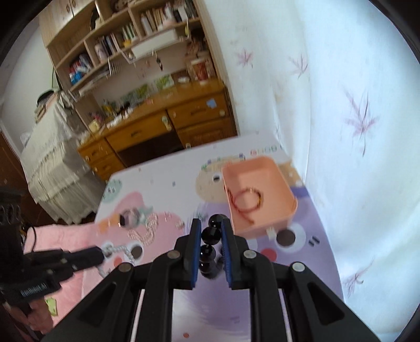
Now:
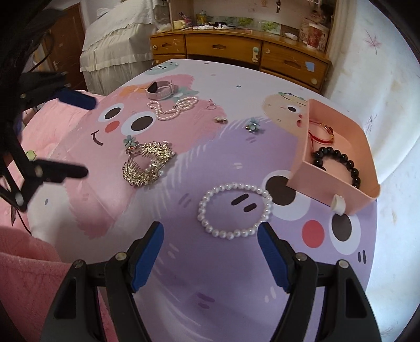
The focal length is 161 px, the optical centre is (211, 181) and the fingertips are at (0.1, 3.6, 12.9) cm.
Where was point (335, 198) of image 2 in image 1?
[267, 232]
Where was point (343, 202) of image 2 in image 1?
[273, 231]
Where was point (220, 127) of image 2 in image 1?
[183, 231]
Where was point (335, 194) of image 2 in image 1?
[266, 229]
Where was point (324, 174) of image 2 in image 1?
[254, 226]
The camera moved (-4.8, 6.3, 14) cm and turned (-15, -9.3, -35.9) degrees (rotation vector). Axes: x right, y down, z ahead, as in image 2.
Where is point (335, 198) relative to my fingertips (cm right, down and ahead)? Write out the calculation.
In image 1: (267, 232)
Lens distortion: too large to triangulate
Estimated depth ≈ 14.1 cm
Right of the camera ≈ 14.0 cm
Down from the camera ≈ 2.0 cm
Offset = (right, down, depth) − fingertips = (14.0, 2.0, 14.1) − (0.1, 3.6, 12.9) = (13.9, -1.6, 1.2) cm
Between the fingers? no
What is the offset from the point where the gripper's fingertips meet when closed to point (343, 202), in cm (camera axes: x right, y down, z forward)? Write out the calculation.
In image 1: (273, 231)
Lens distortion: too large to triangulate
Estimated depth ≈ 13.4 cm
Right of the camera ≈ 14.9 cm
Down from the camera ≈ 2.4 cm
Offset = (right, down, depth) − fingertips = (14.9, 2.4, 13.4) − (0.1, 3.6, 12.9) = (14.8, -1.2, 0.5) cm
Between the fingers? no
